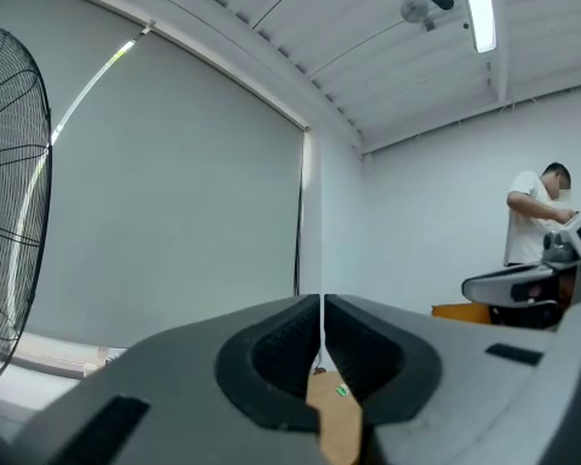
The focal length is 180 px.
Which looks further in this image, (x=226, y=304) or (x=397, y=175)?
(x=397, y=175)

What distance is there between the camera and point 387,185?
2140 millimetres

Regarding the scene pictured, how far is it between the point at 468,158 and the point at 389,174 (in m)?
1.041

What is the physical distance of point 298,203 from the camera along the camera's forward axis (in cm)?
170.4

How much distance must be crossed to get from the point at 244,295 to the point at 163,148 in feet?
3.464

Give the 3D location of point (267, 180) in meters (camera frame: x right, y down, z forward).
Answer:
(-0.198, -0.427, 1.473)

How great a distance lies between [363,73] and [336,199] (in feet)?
4.527

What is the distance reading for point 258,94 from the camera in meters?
1.424

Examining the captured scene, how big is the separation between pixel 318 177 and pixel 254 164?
23.85 inches

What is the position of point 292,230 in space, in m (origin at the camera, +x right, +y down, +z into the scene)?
(0.020, -0.020, 1.617)

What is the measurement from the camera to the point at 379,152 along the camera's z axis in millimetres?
2285

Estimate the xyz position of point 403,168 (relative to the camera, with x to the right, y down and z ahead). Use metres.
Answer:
(1.482, -0.822, 2.013)

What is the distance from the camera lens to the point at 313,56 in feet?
4.090

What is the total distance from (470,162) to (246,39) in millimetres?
2685

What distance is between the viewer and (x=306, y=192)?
5.573ft

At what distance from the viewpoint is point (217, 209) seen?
1.167 meters

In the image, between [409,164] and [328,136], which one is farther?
[409,164]

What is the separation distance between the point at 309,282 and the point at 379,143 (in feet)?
6.876

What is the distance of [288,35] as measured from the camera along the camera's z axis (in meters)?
1.068

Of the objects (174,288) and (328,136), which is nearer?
(174,288)

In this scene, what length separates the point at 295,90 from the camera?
1459mm
